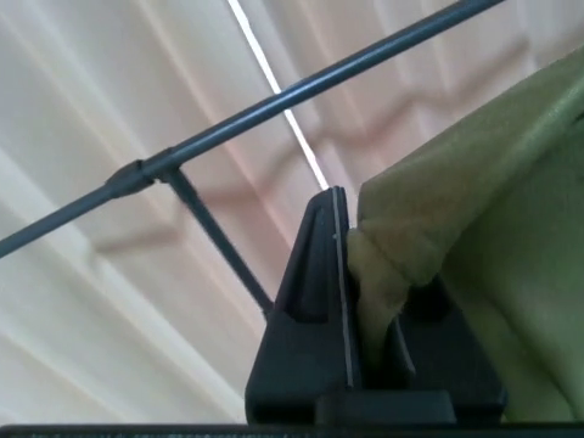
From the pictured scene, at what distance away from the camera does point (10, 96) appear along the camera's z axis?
62.1 centimetres

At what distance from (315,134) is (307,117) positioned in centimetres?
3.4

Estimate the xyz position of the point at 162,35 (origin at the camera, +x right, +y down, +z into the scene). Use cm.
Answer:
(-19.0, -27.0, 60.6)

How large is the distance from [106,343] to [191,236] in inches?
13.63

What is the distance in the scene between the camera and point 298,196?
77.0 cm

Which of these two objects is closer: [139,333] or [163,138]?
[163,138]

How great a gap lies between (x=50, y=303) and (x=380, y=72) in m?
0.78

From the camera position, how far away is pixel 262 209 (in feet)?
2.58

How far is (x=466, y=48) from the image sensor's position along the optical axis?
0.66 m

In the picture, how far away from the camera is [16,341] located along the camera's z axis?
890 millimetres

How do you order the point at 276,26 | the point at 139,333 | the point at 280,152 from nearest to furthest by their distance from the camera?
the point at 276,26, the point at 280,152, the point at 139,333

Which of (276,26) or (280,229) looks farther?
(280,229)

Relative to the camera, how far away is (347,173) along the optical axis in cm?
74.3

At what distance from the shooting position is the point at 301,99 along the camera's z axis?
47.3 cm

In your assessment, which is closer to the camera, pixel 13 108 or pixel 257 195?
pixel 13 108

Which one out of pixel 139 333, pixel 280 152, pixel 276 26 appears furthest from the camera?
pixel 139 333

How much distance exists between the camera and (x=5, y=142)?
659 millimetres

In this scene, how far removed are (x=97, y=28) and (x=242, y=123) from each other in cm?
27.7

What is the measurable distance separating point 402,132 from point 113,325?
28.43 inches

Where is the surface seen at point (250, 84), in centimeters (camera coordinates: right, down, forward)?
(-6.6, -21.4, 64.5)

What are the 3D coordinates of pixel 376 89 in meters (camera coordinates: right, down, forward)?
(0.145, -0.222, 0.679)

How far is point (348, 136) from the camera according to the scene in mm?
712

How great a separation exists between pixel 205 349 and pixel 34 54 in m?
0.66
